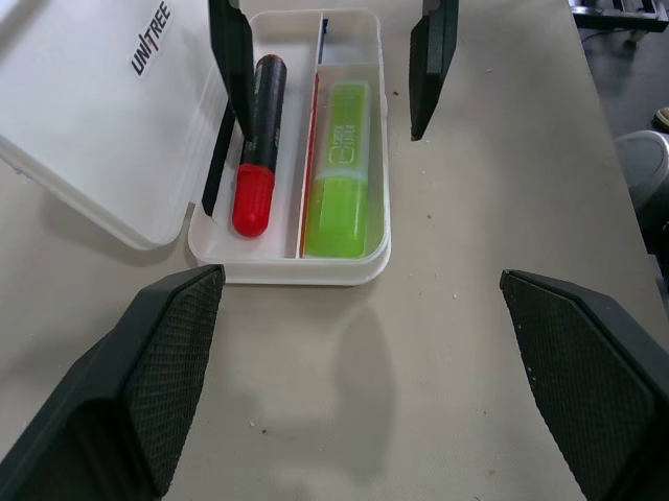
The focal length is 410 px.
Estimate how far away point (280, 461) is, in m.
0.143
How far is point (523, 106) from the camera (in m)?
0.235
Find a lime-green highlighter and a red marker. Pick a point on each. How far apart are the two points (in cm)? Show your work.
Lime-green highlighter: at (336, 232), depth ≈ 17.6 cm
Red marker: at (252, 208), depth ≈ 18.7 cm
Gap across the image ≈ 3.9 cm
Depth gap = 18.7 − 17.6 = 1.1 cm
Total distance = √(gap across the image² + depth gap²) = √(3.9² + 1.1²) = 4.1 cm
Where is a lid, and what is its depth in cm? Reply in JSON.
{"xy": [112, 91], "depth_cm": 16.1}
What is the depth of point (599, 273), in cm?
17.5
